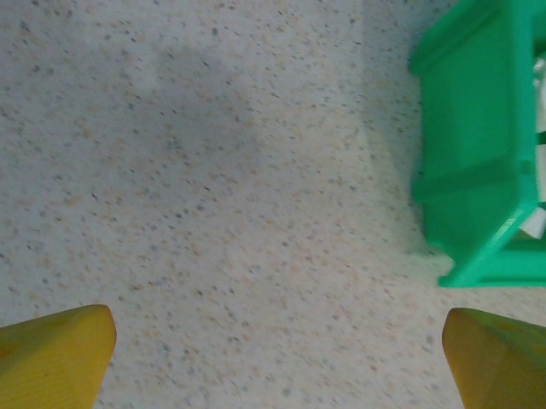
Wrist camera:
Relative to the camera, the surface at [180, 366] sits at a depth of 6.8 in.
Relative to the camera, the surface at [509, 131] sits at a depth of 5.9 in.
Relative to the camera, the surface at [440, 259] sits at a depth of 8.5 in.
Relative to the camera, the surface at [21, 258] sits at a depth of 6.5 in.
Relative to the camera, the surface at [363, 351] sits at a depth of 7.7 in.
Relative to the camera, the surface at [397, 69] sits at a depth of 9.0 in.
